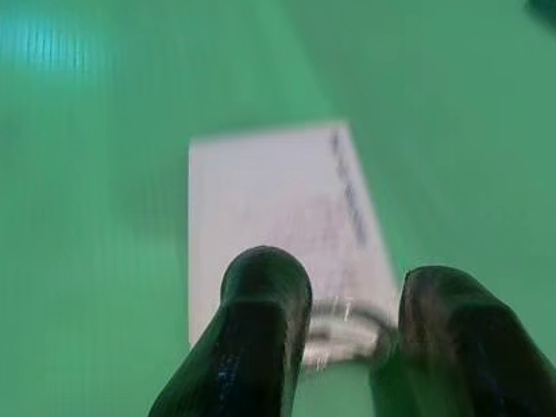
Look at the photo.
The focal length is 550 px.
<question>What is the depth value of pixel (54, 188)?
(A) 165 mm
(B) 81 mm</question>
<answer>(A)</answer>
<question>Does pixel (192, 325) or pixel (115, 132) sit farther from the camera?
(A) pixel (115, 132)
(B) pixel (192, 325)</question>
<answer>(A)</answer>
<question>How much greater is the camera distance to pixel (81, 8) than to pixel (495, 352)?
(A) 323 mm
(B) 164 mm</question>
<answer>(B)</answer>
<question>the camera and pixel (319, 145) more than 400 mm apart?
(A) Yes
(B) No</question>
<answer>(B)</answer>
